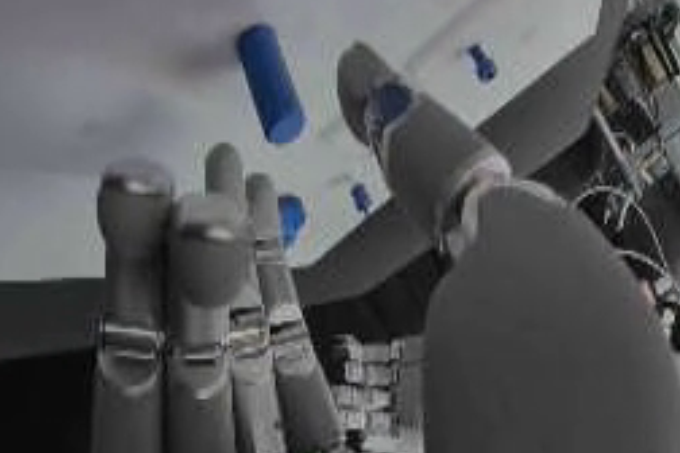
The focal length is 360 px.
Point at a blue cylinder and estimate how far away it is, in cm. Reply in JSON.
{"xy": [276, 101], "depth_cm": 12.3}
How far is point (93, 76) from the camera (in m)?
0.113
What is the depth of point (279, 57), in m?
0.130
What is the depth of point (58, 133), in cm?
12.1
